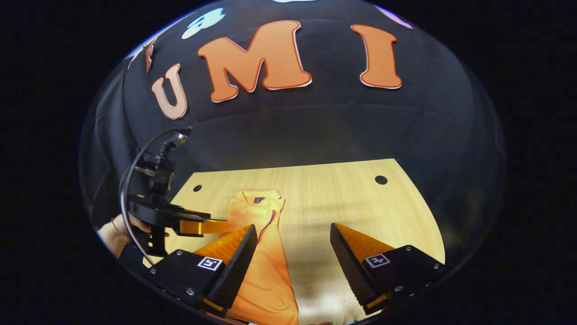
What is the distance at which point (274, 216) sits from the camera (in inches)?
17.43

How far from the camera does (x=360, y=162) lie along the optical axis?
0.62 meters

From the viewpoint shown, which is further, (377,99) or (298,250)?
(377,99)

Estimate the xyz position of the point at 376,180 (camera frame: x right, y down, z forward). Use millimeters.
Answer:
(345, 60, 497)

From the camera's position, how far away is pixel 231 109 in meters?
0.48

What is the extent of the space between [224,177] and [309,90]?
0.60m

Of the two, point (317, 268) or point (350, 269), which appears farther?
point (317, 268)

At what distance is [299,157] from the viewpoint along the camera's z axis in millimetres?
638

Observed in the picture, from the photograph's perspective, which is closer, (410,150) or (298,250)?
(298,250)

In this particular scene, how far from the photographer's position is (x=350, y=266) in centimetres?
7.3

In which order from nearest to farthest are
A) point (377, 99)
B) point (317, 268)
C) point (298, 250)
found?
1. point (317, 268)
2. point (298, 250)
3. point (377, 99)

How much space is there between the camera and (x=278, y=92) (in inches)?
16.65

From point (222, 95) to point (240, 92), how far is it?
0.248 feet

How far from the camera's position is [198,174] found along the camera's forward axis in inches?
30.37

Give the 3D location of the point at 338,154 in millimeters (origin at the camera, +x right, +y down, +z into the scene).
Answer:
(212, -62, 600)

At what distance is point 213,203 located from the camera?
0.53 meters

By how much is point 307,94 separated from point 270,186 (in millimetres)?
420

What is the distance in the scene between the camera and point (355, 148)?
0.57 m

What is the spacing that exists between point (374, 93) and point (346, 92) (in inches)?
4.07

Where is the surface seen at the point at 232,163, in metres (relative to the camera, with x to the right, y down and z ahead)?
(-0.290, -0.019, 0.705)

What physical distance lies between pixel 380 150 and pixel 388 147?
4.1 cm

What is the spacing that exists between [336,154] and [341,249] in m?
0.54

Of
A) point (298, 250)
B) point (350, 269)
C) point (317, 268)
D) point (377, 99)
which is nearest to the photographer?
point (350, 269)
